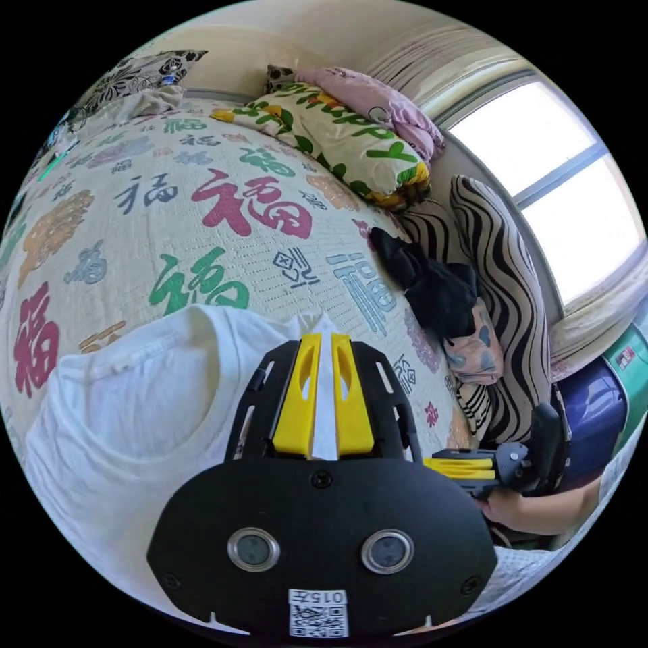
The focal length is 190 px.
[request] In this picture, how far from the camera is the point at <312, 214>?
[reply] That's 37.6 cm.
[request] For my depth test, please say which of the point at <437, 252> and the point at <229, 390> is the farther object.
[reply] I'd go with the point at <437, 252>.
[request] Work out how much farther the point at <432, 351> lies from the camera than the point at <270, 181> does.
[reply] 10.4 cm, approximately.
[request] From the camera's viewpoint, is the point at <394, 222> closer in than the point at <181, 275>?
[reply] Nope.
[request] How far are the point at <181, 275> and the point at <394, 222> from each other?
[reply] Roughly 83.0 cm.
[request] Distance from the point at <437, 252> to the point at <432, 351>?
[reply] Somewhere around 52.4 cm.
